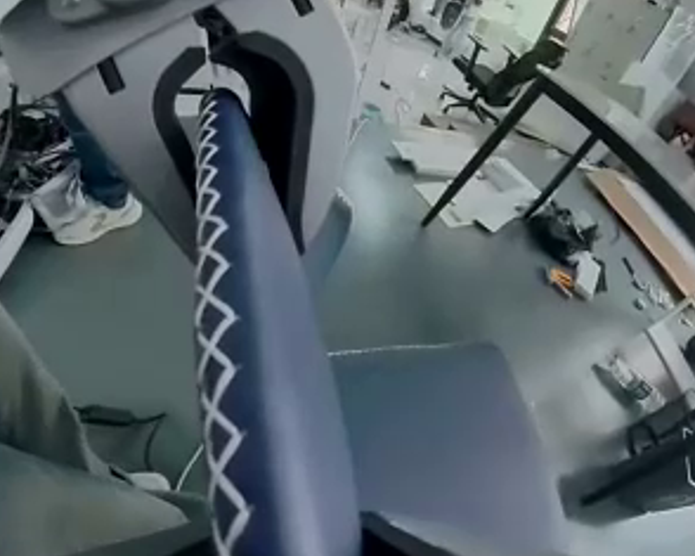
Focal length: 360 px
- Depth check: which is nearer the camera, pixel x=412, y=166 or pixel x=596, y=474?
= pixel x=596, y=474
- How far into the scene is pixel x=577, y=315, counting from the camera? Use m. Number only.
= 1.49
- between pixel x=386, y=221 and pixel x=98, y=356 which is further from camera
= pixel x=386, y=221
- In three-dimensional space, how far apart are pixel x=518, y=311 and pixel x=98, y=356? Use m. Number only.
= 1.48
